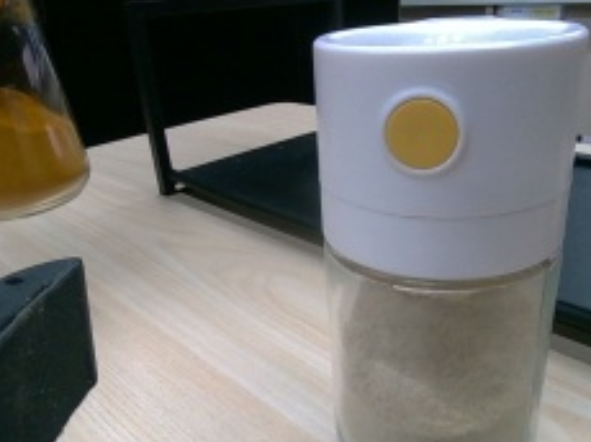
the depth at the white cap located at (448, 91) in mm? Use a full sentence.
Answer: Measured from the camera, the white cap located at (448, 91) is 117 mm away.
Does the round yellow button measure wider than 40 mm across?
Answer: no
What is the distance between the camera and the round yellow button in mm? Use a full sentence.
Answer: The round yellow button appears at a camera distance of 121 mm.
